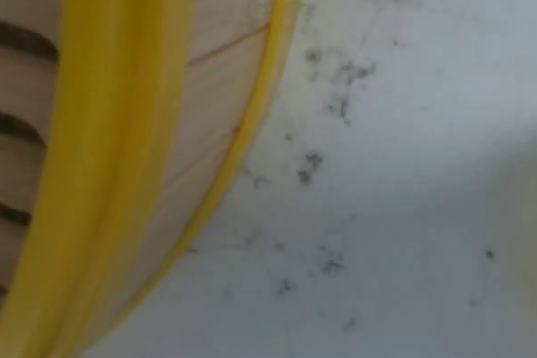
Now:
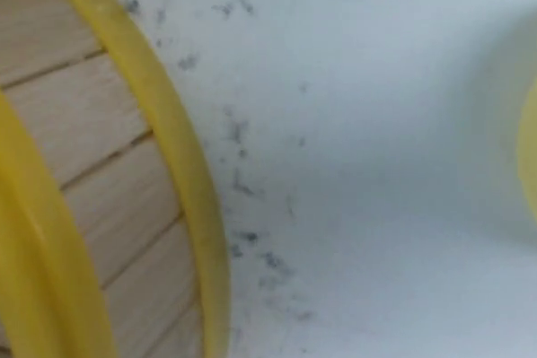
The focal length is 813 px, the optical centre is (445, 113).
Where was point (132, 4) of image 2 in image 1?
out of view
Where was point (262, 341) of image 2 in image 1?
[341, 23]
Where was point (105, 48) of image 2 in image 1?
out of view
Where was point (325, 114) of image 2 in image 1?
out of view
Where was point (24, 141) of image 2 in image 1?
out of view
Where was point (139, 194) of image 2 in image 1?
out of view
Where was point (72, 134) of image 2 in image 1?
out of view
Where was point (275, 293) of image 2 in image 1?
out of view
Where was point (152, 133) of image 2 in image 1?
out of view
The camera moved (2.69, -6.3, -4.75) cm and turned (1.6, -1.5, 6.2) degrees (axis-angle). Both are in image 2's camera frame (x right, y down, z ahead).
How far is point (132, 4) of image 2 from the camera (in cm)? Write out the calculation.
Same point in image 1: out of view, so can't triangulate
Depth ≈ 17.5 cm
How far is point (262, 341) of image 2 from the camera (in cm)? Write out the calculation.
Same point in image 1: (341, 23)
Lens distortion: small
With the camera's turn undone = (341, 23) rotated by (-1.6, 1.5, -6.2) degrees = (355, 57)
Disparity in y = 57 − 341 = -284 px
Pixels from centre = 57 − 113 = -56 px
Depth = (focal length × move down − pixels from centre × move ahead) / disparity = (813 × (-6.3) − (-56) × (-4.75)) / (-284) = (-5121.9 − 266) / (-284) = -5387.9 / (-284) = 19.0 cm
